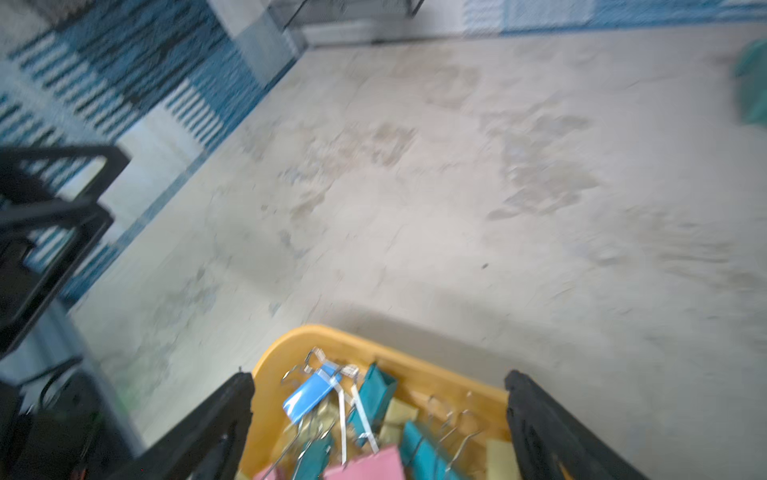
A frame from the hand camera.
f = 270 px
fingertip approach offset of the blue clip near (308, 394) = 8.9 centimeters
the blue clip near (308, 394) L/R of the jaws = left
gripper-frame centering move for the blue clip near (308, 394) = 6.2 centimeters left, then 13.0 centimeters down
